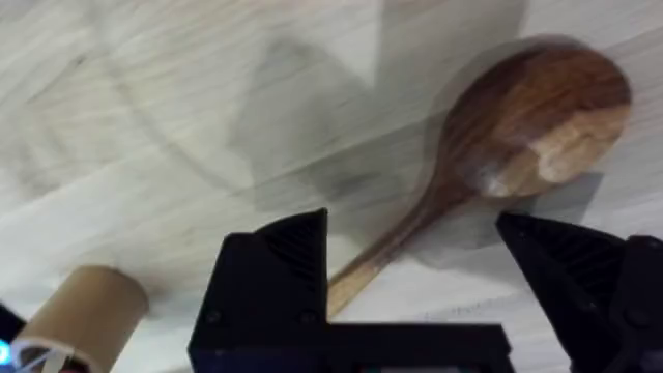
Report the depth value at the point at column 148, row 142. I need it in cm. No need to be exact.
21 centimeters
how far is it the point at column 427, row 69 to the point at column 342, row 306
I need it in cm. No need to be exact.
16 centimeters
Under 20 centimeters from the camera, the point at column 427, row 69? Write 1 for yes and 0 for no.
1
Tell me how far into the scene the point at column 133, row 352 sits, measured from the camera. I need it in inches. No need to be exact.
13 inches
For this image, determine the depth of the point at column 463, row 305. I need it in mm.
258 millimeters
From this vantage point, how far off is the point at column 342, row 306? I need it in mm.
253 millimeters
